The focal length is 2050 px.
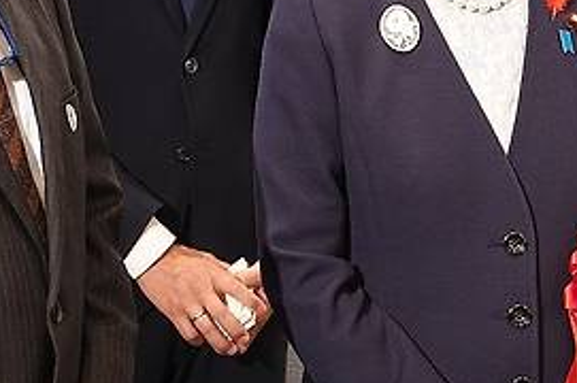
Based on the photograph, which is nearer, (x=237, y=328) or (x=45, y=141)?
(x=45, y=141)

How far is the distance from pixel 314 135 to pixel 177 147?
2.99ft

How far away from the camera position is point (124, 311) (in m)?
2.45

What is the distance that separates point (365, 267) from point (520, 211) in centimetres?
19

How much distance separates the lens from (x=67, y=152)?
7.47 ft

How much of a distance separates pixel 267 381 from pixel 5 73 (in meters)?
1.14

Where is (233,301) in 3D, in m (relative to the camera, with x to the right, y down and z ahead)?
(-0.08, 0.16, 3.00)

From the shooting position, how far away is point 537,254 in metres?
2.29

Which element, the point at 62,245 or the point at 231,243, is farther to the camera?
the point at 231,243

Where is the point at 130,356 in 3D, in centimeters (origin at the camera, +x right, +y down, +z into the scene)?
(-18, 19, 242)

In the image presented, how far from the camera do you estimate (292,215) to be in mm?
2300

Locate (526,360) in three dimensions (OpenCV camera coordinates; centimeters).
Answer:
(27, 19, 229)

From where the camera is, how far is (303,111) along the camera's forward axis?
2.30 metres

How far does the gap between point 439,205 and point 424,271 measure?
3.0 inches

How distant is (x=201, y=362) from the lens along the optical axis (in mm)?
3211

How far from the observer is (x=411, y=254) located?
2.29 metres

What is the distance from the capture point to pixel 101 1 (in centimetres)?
319

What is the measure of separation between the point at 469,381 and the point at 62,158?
51 cm

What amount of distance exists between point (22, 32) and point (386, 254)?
473 millimetres

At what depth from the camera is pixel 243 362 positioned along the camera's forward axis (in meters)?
3.23
